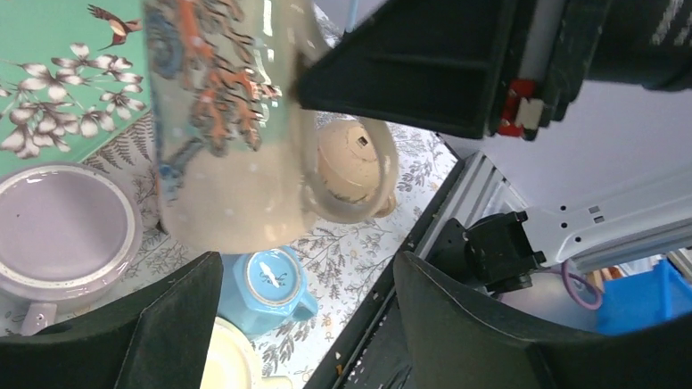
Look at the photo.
| lateral gap from the jaws to the lilac bottom-up mug at (53, 222) | 17.8 cm left |
| nearest fingertip candidate the mug handle at (42, 311) vs the blue-lined mug at (265, 298) | The blue-lined mug |
| the cream mug at (234, 39) side relative to gripper (left/right) | Left |
| gripper approach offset of the cream mug at (234, 39) | 6.8 cm |
